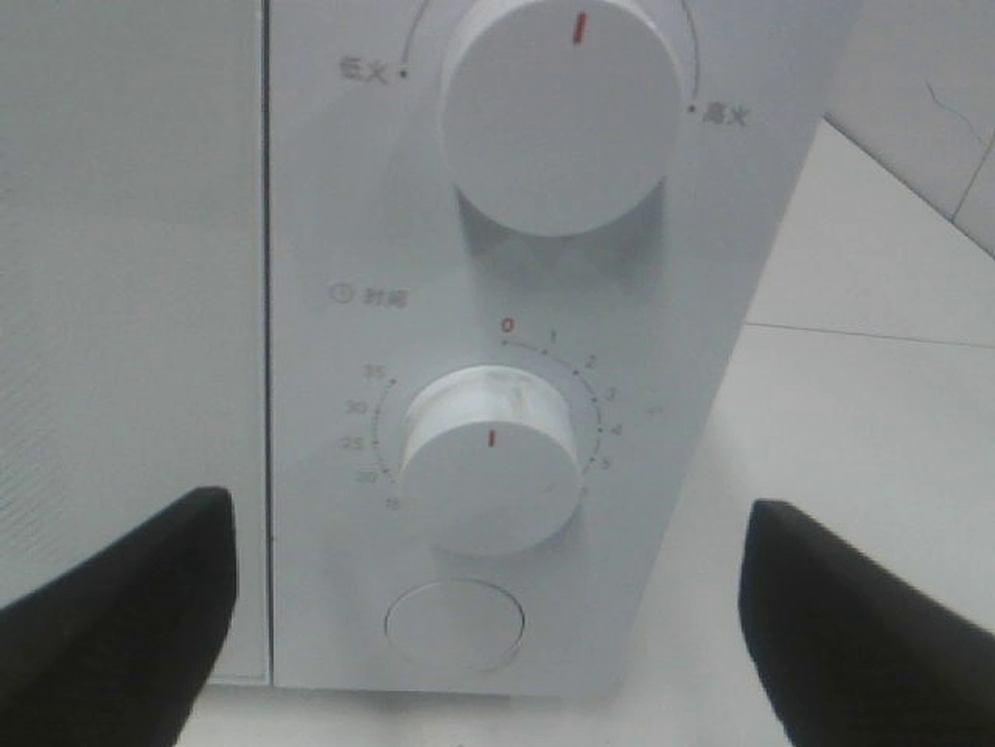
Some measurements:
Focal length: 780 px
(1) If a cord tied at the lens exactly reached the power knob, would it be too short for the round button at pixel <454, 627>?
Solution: yes
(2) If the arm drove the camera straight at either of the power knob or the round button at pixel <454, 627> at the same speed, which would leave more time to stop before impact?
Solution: the round button
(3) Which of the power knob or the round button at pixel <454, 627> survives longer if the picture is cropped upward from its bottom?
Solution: the power knob
